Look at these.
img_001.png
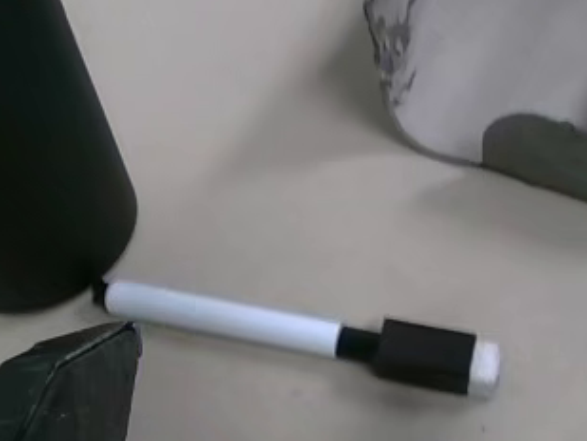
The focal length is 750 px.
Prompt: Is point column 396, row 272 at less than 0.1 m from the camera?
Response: no

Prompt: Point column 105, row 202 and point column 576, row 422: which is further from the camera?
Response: point column 105, row 202

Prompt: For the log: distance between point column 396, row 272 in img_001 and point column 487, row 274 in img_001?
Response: about 0.023 m

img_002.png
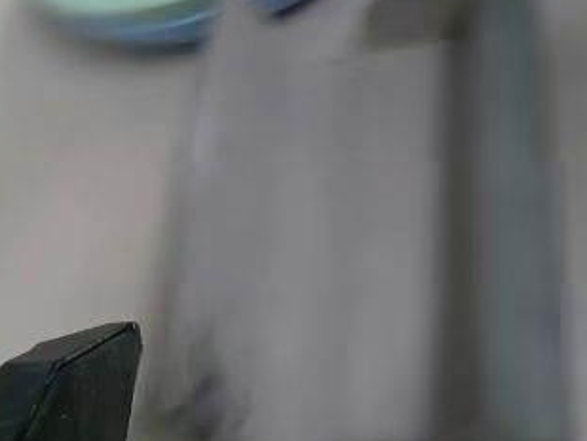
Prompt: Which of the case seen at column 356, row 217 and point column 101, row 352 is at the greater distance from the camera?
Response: the case seen at column 356, row 217

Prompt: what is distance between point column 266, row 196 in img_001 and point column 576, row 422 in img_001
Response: about 0.102 m

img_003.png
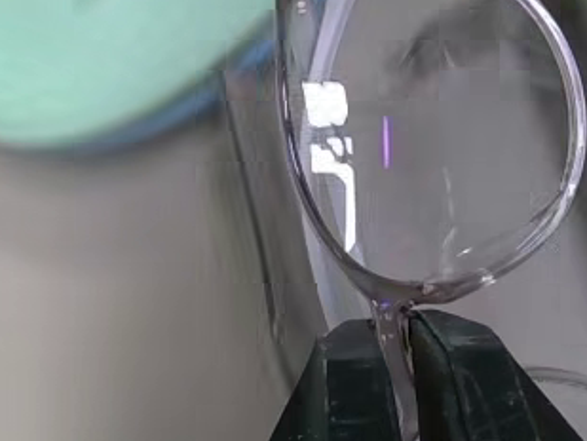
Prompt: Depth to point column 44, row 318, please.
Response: about 0.242 m

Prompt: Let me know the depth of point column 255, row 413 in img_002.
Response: about 0.202 m

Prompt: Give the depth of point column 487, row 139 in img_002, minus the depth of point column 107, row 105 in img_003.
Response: -0.033 m

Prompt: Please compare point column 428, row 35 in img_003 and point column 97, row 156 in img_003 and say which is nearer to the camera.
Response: point column 428, row 35 in img_003

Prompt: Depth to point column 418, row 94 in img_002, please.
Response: about 0.246 m

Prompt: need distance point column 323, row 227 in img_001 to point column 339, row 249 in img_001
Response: about 0.009 m

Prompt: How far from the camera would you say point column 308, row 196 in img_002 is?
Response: about 0.241 m

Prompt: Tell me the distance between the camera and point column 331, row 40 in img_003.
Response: about 0.127 m

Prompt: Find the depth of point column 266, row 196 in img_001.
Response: about 0.217 m

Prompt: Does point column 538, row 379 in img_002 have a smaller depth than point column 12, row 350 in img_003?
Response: yes

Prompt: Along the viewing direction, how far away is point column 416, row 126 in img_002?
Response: about 0.240 m

